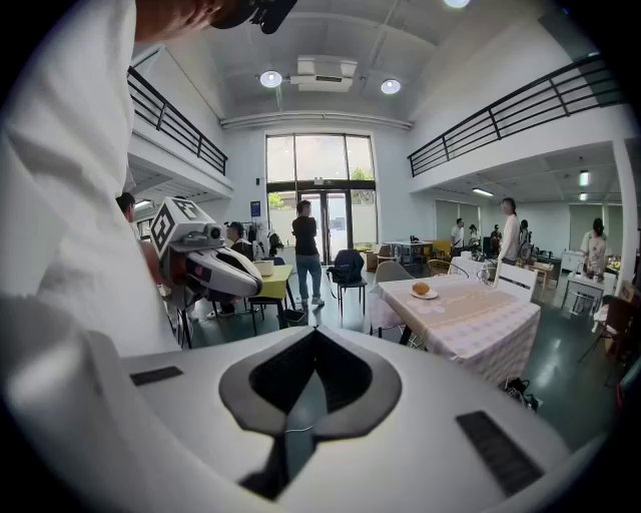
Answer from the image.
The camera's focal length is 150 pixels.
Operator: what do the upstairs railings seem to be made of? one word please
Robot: metal
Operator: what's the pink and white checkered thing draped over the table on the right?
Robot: it's a tablecloth.
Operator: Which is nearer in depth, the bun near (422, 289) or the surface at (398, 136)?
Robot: the bun near (422, 289)
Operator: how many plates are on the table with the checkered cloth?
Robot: there is one plate on it.
